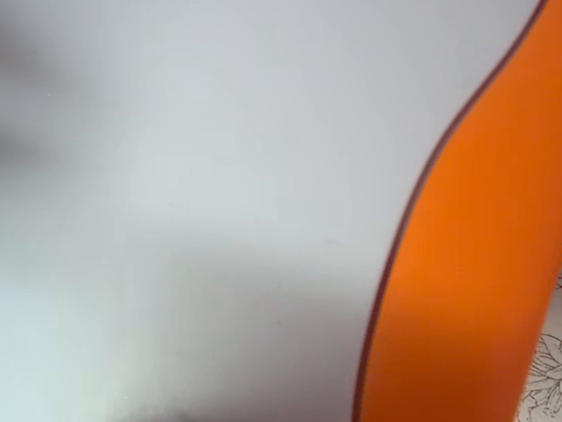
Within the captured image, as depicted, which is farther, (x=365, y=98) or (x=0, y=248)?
(x=0, y=248)

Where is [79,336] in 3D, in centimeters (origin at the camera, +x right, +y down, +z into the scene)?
(-4.3, 2.5, 9.9)

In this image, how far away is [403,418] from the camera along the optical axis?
81mm

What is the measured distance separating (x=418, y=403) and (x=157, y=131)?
70mm

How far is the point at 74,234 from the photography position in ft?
0.328

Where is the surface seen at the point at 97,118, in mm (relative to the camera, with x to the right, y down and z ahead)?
(-39, -18, 100)

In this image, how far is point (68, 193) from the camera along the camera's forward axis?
0.331 ft

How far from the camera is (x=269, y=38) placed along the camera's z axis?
9.1 cm

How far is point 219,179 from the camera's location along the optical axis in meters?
0.091

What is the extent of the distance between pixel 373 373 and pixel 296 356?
0.014 metres

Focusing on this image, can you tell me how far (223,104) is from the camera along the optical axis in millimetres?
92

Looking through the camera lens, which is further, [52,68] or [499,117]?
[52,68]

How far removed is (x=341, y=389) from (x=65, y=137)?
2.99 inches

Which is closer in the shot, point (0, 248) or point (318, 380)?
point (318, 380)

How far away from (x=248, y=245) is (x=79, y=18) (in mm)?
61

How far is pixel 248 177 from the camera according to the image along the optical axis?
0.090 meters

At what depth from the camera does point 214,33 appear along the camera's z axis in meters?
0.094

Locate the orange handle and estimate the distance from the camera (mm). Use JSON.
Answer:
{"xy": [515, 254], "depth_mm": 79}
